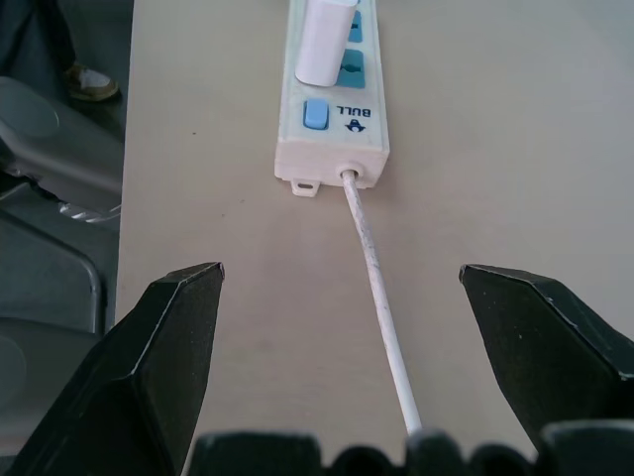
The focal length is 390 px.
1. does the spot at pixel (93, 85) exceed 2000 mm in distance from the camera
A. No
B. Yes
A. No
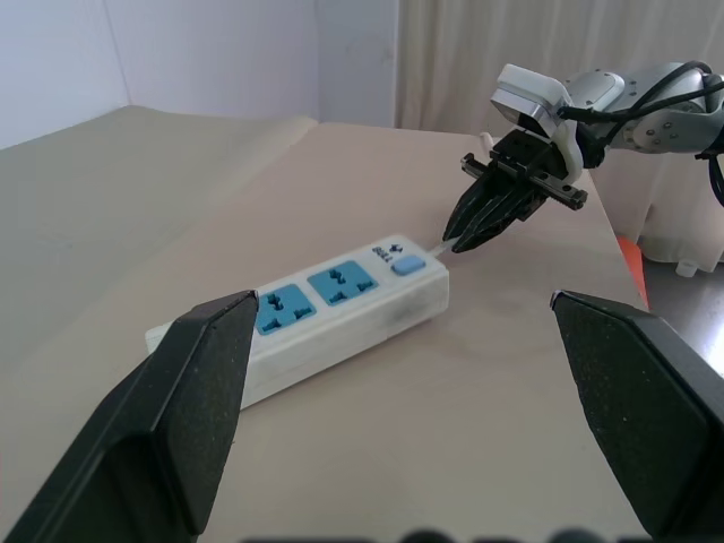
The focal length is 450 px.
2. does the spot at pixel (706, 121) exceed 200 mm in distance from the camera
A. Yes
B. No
A. Yes
